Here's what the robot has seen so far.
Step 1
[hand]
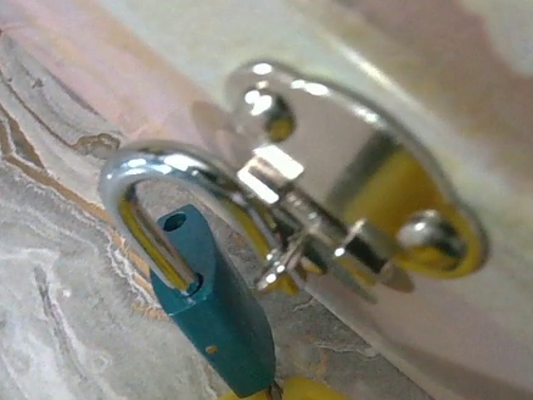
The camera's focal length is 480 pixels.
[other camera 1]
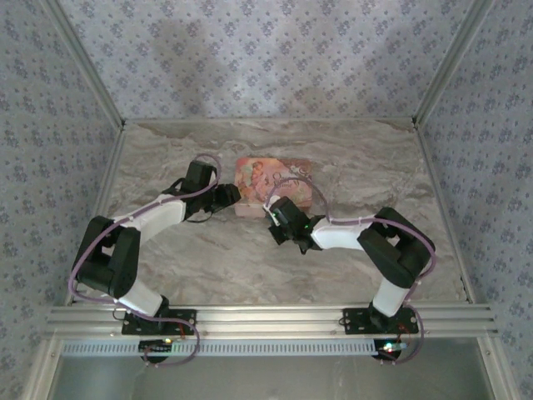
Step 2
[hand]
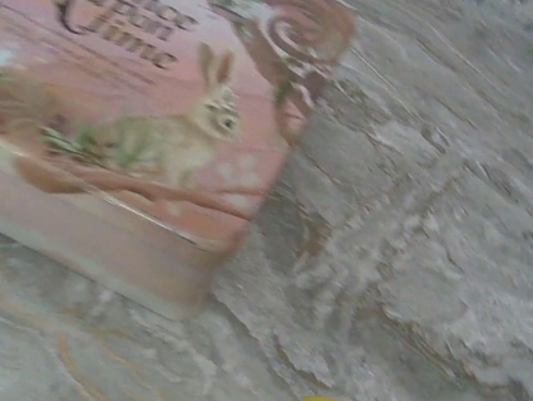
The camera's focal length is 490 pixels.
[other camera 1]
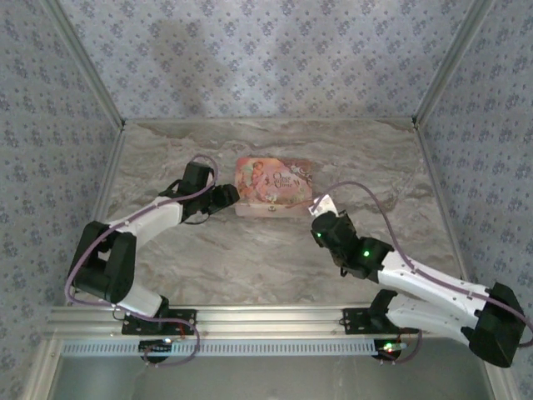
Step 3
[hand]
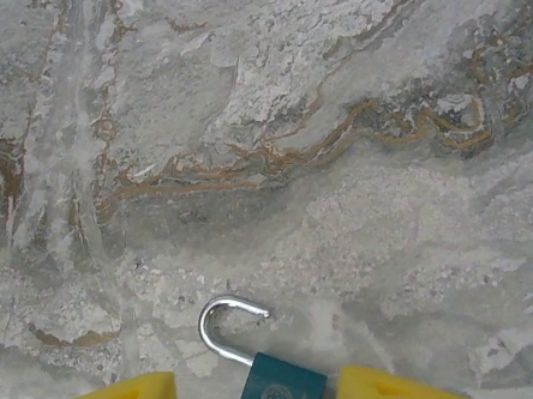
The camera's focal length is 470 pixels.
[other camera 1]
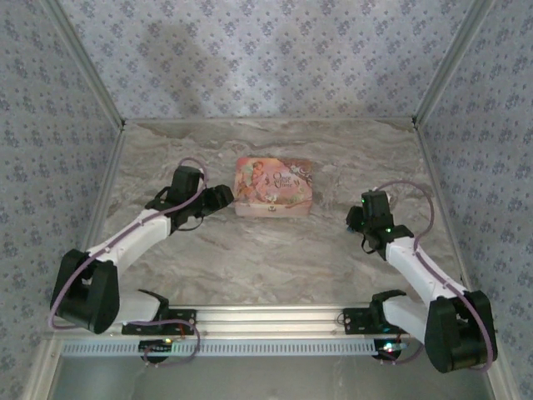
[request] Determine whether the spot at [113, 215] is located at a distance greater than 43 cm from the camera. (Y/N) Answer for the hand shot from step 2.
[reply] N
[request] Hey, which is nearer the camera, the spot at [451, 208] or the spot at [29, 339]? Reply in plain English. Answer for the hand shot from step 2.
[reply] The spot at [29, 339] is nearer.
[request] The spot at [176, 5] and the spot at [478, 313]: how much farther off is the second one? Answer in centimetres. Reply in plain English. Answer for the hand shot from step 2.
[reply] About 6.2 cm.
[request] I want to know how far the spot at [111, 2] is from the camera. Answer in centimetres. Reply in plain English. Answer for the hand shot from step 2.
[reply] It's about 23.0 cm away.
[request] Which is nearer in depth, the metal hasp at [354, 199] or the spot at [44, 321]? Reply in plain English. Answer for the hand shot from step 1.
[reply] The metal hasp at [354, 199] is in front.
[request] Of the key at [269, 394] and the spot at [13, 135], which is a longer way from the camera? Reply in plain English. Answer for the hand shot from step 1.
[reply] The more distant is the spot at [13, 135].
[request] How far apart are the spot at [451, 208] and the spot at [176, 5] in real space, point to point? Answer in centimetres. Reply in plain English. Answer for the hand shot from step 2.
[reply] Roughly 22.6 cm.
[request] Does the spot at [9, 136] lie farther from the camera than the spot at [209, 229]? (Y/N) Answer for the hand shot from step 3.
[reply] Y
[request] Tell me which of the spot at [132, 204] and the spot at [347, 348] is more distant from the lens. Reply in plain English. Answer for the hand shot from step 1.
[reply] It would be the spot at [347, 348].
